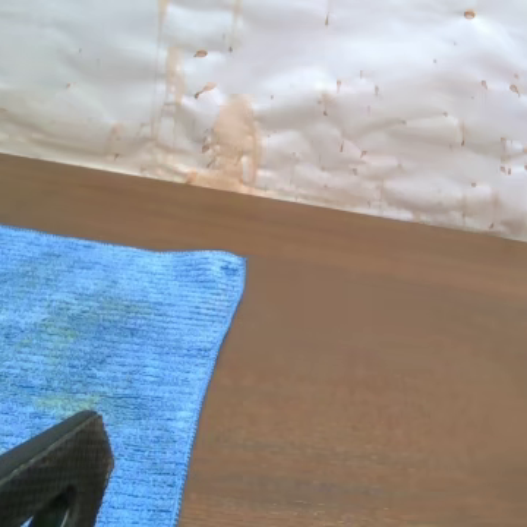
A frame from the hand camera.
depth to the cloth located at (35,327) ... 34 cm
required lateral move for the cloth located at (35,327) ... left
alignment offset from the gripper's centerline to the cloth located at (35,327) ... left by 22 cm and down by 12 cm
